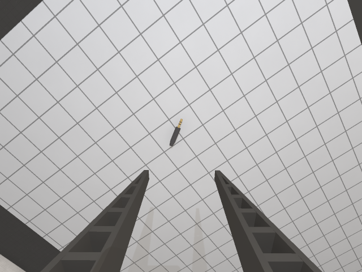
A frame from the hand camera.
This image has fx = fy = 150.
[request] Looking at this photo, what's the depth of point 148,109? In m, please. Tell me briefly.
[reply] The estimated depth of point 148,109 from the camera is 0.223m.
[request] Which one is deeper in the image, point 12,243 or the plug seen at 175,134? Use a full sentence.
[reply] Measured from the camera, the farther of the plug seen at 175,134 and point 12,243 is point 12,243.
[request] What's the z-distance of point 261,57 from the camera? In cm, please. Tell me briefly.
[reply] The distance from the camera to point 261,57 is 21.3cm.
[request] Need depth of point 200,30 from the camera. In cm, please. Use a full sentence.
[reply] Seen from the camera, point 200,30 lies at a depth of 20.0cm.
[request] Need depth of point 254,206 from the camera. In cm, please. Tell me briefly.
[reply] Point 254,206 appears at a camera distance of 8.8cm.
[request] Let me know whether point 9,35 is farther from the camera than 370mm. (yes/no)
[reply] no
